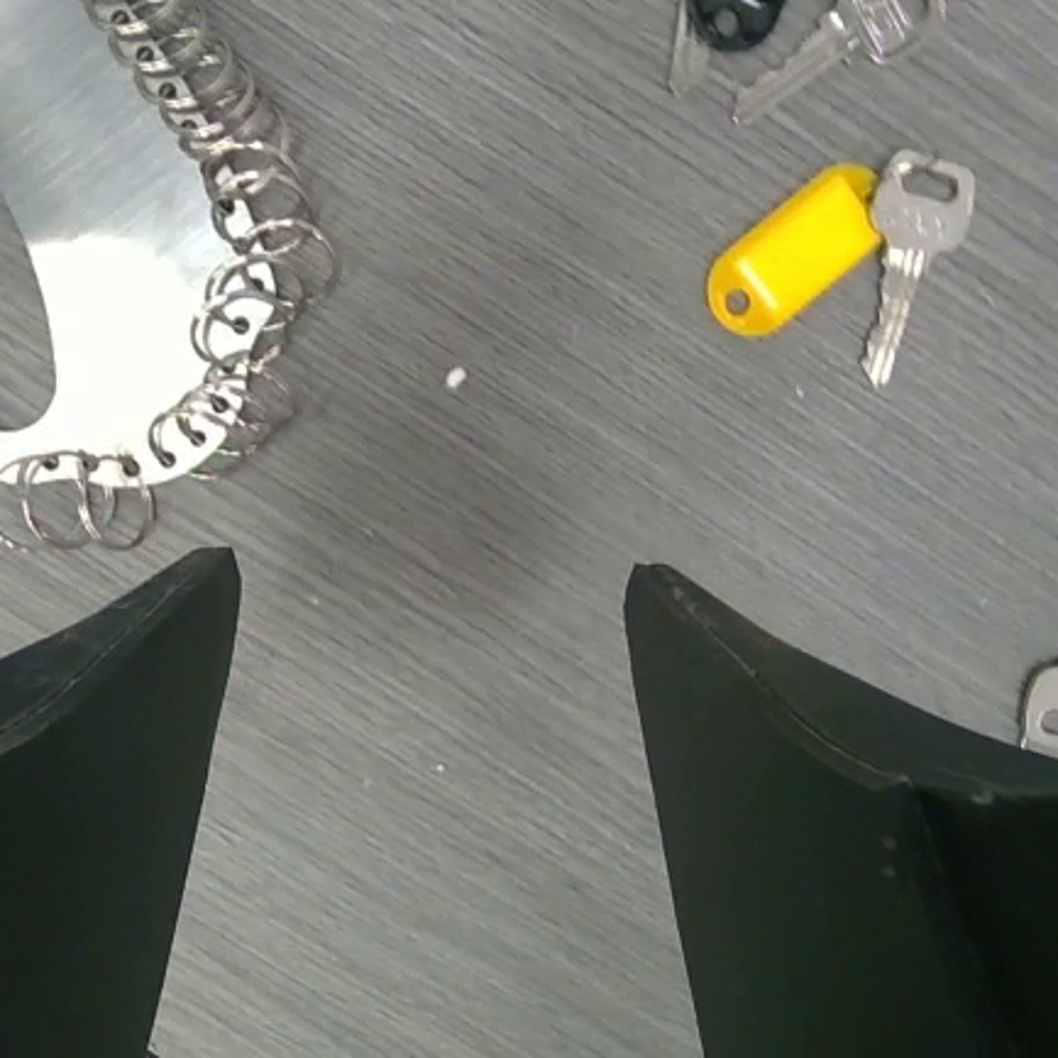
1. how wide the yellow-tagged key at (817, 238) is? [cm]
2 cm
